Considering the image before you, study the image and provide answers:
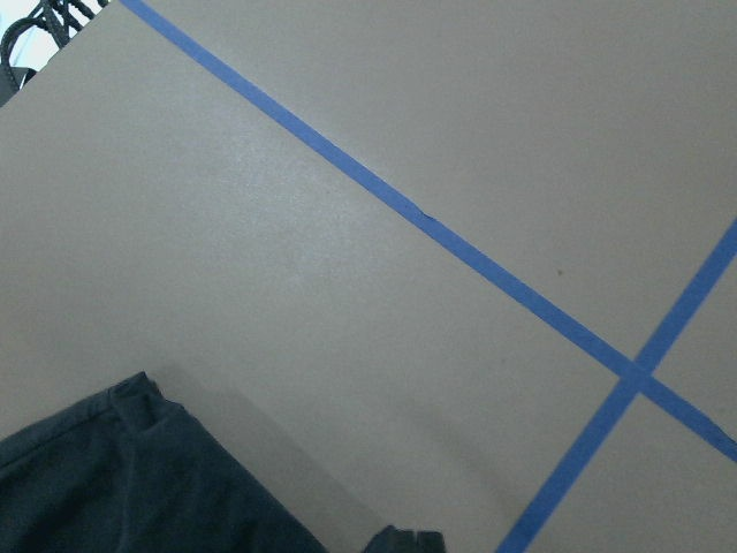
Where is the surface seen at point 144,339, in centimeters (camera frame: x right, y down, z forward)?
(-12.4, 3.5, 29.3)

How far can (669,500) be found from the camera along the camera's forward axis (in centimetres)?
23.9

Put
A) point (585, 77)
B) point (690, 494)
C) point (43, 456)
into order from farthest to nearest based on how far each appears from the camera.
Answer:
point (585, 77), point (43, 456), point (690, 494)

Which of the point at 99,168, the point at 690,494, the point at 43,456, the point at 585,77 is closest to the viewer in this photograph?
the point at 690,494

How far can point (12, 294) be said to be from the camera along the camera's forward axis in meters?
0.311

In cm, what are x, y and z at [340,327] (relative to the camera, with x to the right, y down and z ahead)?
(-1.6, 2.8, 28.1)

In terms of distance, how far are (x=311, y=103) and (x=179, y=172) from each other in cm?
9.0

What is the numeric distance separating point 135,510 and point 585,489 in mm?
209

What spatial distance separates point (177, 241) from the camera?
30.8 centimetres

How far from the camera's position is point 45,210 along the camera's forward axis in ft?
1.066

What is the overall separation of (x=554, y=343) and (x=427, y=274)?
0.072 metres

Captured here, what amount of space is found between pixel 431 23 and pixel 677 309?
0.219m

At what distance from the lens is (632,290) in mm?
268

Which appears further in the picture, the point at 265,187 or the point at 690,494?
the point at 265,187

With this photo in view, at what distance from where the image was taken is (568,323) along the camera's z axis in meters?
0.267

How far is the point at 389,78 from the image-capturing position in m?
0.323

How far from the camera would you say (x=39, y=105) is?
0.350m

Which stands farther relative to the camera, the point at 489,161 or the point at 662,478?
the point at 489,161

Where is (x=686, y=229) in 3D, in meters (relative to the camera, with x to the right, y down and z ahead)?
(0.164, -0.023, 0.275)

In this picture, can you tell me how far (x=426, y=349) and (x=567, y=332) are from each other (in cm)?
7.0

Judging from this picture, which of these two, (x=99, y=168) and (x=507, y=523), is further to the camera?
(x=99, y=168)

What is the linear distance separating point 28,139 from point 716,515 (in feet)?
1.428

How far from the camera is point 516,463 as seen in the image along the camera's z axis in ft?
0.824
